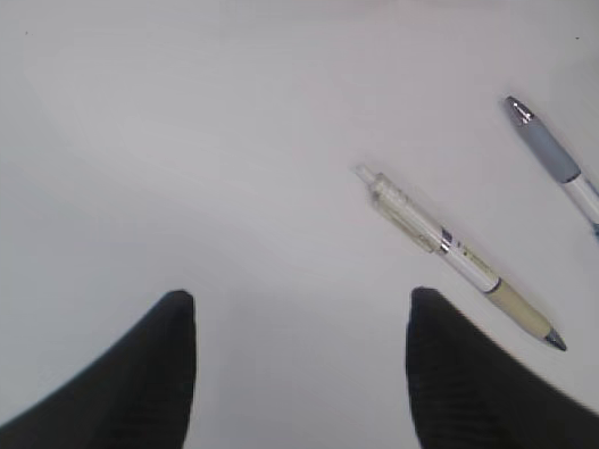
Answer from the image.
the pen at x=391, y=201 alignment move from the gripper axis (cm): 4.7 to the right, 3.8 down
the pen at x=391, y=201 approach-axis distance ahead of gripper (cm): 16.0
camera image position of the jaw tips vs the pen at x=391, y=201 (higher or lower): lower
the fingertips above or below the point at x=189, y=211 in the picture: below
